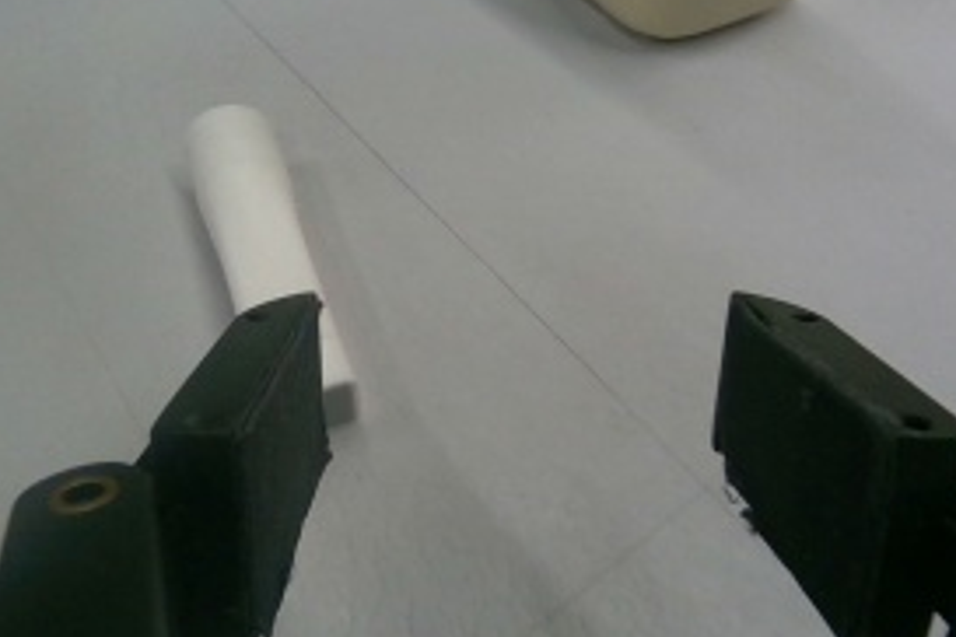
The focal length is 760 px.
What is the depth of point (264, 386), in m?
0.079
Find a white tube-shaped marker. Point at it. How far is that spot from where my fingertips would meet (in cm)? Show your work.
Where the fingertips would meet: at (514, 351), depth ~ 11.2 cm
White tube-shaped marker: at (239, 176), depth ~ 18.4 cm
Forward = object depth - fingertip depth = 18.4 - 11.2 = 7.2 cm
Right of the fingertips ~ -6.1 cm
Down from the fingertips ~ -3.8 cm
Straight-line distance = sqrt(forward**2 + right**2 + down**2) = sqrt(7.2**2 + (-6.1)**2 + (-3.8)**2) = 10.2 cm
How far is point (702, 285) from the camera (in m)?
0.198
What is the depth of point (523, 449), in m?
0.168
